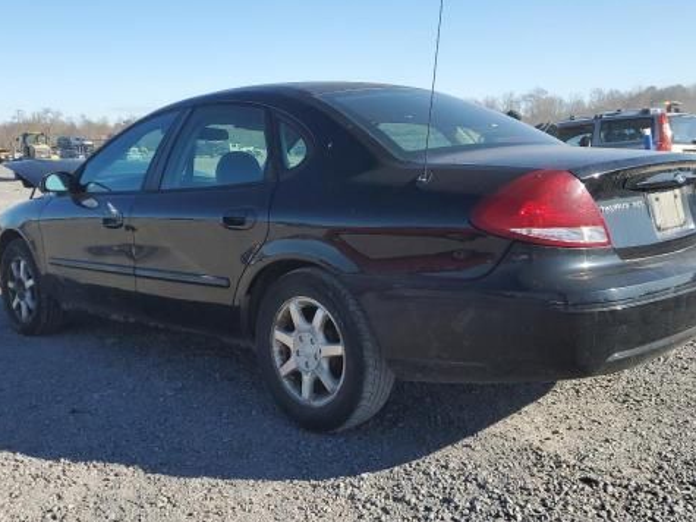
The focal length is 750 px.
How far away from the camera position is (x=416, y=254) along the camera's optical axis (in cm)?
291

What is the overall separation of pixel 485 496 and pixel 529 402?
3.22 ft

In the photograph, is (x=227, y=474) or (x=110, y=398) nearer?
(x=227, y=474)

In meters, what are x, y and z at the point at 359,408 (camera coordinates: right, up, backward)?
(0.05, -0.62, -3.15)

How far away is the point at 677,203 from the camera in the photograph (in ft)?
10.6

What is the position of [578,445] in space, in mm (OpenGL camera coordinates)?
(956, -764, -3093)

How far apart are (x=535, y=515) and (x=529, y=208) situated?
3.52 feet

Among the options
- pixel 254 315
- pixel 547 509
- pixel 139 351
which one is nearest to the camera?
pixel 547 509

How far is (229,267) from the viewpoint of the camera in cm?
367

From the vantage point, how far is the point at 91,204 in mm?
4690

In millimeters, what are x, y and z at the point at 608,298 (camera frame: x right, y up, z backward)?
(935, -134, -2687)

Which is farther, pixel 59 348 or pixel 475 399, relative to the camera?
pixel 59 348

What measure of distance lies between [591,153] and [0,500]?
109 inches

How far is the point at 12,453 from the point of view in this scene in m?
3.27

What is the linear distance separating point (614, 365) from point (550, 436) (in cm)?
56

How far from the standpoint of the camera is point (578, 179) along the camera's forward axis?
2786 millimetres

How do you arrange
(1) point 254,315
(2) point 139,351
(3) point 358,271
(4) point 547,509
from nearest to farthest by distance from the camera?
(4) point 547,509, (3) point 358,271, (1) point 254,315, (2) point 139,351

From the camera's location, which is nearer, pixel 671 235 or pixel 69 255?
pixel 671 235

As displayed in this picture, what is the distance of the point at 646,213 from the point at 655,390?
1.07 meters

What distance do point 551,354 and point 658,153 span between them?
118 cm

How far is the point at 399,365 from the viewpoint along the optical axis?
9.93ft

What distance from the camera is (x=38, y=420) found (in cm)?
365

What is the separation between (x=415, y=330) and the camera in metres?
2.92
